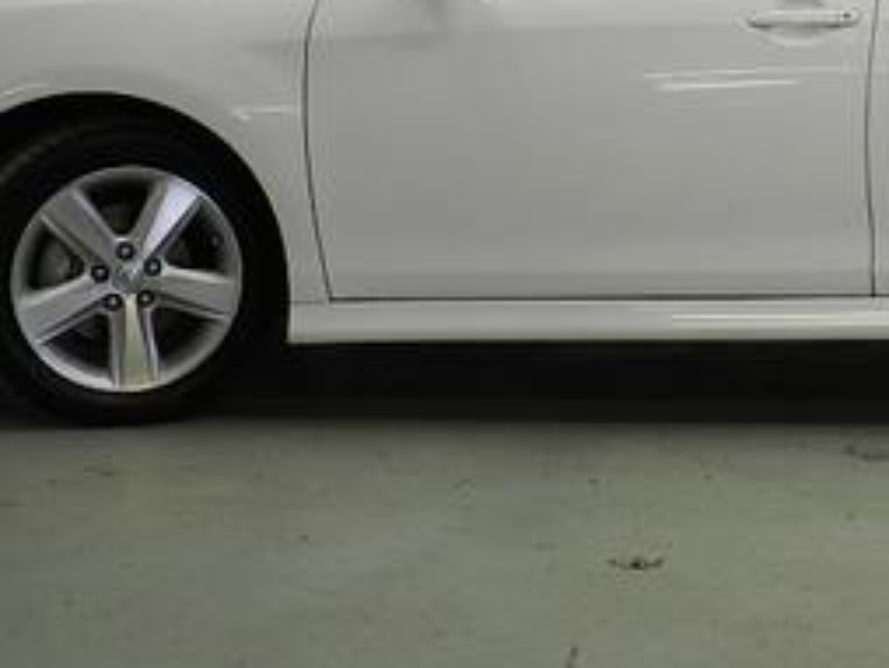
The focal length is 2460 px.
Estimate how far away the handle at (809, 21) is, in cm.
521.1
